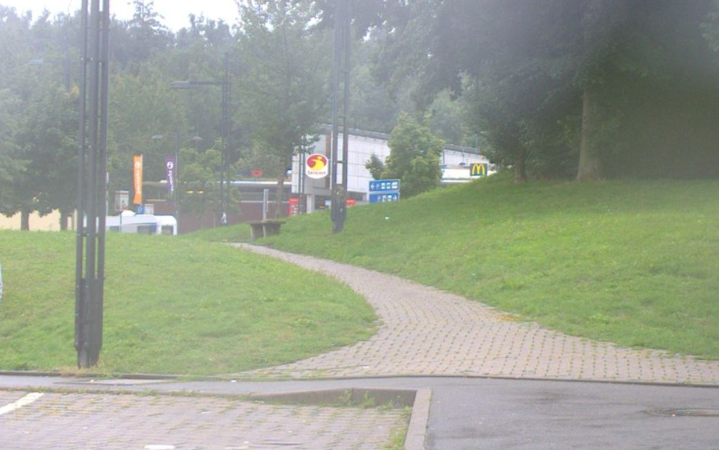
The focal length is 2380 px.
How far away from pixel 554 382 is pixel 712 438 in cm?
479

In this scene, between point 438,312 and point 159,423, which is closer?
point 159,423

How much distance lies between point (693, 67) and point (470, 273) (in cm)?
1643

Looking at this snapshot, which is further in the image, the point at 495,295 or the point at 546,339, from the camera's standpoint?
the point at 495,295

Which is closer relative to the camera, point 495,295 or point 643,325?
point 643,325

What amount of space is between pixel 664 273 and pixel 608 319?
3236 millimetres

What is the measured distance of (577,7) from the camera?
162 feet

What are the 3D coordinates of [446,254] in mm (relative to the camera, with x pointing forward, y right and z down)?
(37495, 1373, 462)

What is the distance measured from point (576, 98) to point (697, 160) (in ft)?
9.55

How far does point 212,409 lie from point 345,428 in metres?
2.02

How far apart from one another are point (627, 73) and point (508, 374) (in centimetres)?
2617

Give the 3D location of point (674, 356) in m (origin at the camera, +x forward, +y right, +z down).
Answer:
(22.37, 2.95, 1.22)

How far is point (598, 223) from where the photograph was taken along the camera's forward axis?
119 ft

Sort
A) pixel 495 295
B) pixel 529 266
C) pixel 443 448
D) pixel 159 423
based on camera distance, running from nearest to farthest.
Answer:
pixel 443 448 < pixel 159 423 < pixel 495 295 < pixel 529 266

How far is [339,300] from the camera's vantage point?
1061 inches

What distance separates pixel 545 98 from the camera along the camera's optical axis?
50136mm

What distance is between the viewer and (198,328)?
82.5 feet

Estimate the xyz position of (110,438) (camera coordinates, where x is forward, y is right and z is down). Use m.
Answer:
(16.98, -1.78, 1.52)

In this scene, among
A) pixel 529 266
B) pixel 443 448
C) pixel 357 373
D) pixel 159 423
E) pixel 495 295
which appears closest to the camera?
pixel 443 448

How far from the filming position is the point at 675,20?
46361mm

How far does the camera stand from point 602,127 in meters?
50.4

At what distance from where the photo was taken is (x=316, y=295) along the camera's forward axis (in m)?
27.0

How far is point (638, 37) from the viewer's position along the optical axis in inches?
1792
